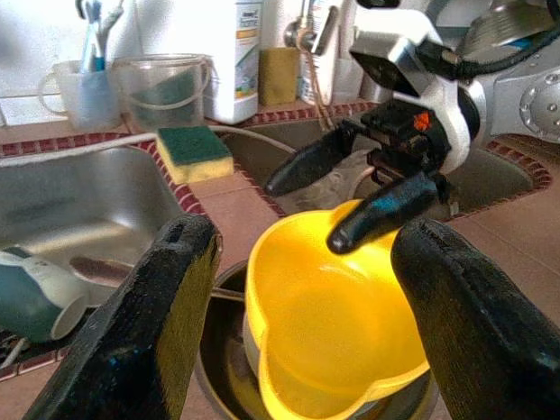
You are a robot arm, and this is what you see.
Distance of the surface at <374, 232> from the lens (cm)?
21.1
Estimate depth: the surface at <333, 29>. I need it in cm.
57.8
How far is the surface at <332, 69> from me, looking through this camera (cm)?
62.9
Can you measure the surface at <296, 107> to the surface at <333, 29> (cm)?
13.8
